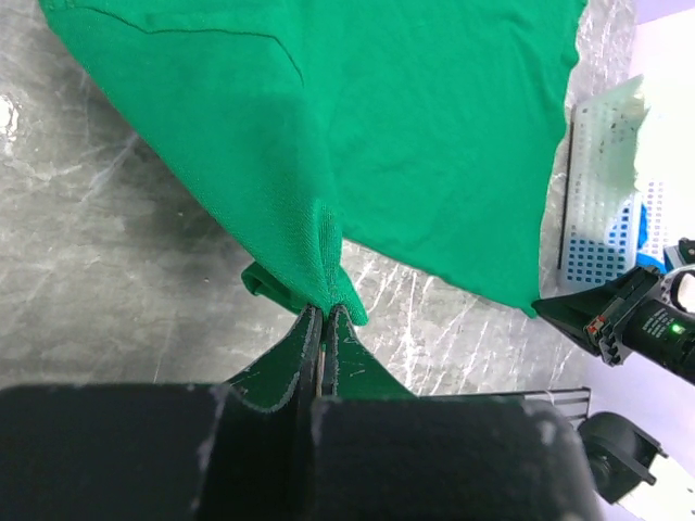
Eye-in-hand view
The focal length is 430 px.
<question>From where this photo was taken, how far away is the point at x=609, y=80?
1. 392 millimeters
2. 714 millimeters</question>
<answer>2. 714 millimeters</answer>
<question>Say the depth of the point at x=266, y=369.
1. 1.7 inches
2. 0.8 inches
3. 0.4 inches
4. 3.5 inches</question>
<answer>4. 3.5 inches</answer>
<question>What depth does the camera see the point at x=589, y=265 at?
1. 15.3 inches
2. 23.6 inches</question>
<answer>2. 23.6 inches</answer>
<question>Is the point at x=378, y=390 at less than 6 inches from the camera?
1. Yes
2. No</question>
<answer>1. Yes</answer>
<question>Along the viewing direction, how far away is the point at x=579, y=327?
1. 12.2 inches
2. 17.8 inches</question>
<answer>2. 17.8 inches</answer>
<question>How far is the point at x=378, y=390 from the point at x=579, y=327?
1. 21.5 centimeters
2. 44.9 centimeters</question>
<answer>2. 44.9 centimeters</answer>
